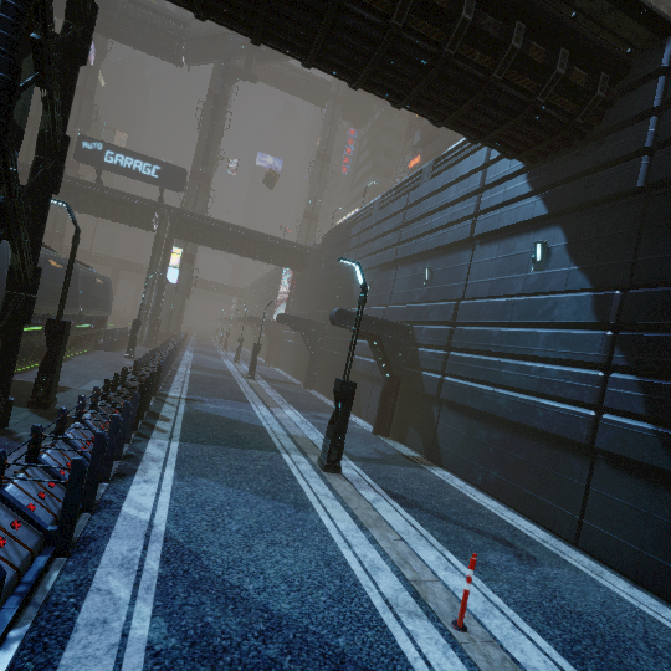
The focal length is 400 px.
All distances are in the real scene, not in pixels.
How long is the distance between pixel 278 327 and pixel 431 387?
32150 millimetres

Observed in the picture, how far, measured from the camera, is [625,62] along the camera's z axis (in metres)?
9.89

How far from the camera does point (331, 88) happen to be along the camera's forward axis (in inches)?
2359

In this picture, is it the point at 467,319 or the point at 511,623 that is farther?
the point at 467,319

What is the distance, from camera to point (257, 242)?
36859 mm

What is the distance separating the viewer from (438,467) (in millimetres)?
13580

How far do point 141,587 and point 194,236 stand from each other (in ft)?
113

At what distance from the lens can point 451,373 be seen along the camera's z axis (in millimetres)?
14070

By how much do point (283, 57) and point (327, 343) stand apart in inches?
1446

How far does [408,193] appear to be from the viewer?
22006mm

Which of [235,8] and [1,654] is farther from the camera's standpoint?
[235,8]

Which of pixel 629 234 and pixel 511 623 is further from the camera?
pixel 629 234

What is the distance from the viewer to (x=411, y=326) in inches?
679

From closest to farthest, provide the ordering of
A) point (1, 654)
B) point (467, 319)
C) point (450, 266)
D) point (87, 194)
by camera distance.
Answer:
point (1, 654) < point (467, 319) < point (450, 266) < point (87, 194)

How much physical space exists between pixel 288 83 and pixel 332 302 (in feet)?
159

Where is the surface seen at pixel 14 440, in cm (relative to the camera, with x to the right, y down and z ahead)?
(-677, 222, 833)

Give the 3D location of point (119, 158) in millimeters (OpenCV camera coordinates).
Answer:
(-16522, -13540, 30850)

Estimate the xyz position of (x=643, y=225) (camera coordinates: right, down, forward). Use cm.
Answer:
(707, -252, 920)

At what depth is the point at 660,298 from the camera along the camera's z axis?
818cm

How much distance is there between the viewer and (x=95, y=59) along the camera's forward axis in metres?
49.3

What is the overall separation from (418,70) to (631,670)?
11716 mm

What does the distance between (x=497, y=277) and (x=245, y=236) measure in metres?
27.6

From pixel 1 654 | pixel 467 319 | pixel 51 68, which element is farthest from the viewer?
pixel 467 319
